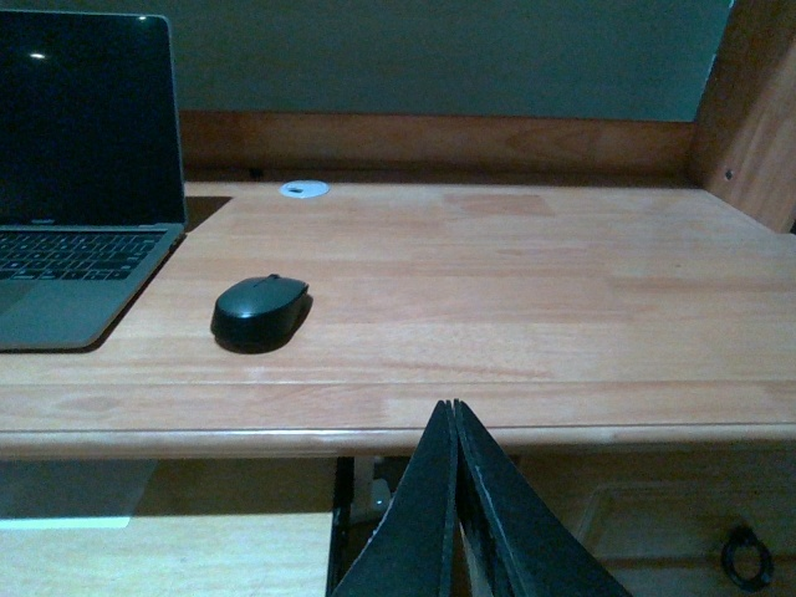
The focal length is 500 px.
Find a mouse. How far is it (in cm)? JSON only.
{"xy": [258, 314], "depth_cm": 34.9}
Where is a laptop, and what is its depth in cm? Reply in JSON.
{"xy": [87, 266], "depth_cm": 44.5}
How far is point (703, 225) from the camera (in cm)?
57.3
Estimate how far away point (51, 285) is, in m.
0.417
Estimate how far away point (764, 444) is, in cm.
30.8
